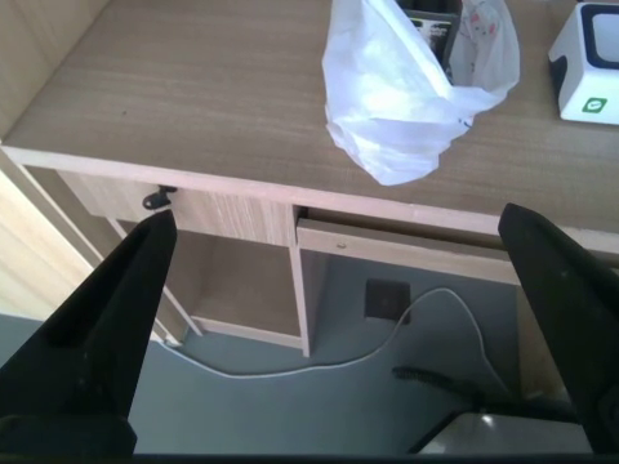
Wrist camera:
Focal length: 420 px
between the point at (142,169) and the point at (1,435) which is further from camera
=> point at (142,169)
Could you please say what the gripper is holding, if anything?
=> Nothing; its jaws are open and empty.
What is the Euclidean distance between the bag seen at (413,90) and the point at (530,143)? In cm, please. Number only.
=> 20.1
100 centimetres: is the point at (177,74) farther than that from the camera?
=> No.
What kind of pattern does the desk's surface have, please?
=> A wood-grain pattern.
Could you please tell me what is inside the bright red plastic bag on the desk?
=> The bag is white, not red; a dark object is inside.
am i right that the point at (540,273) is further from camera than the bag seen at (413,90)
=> No.
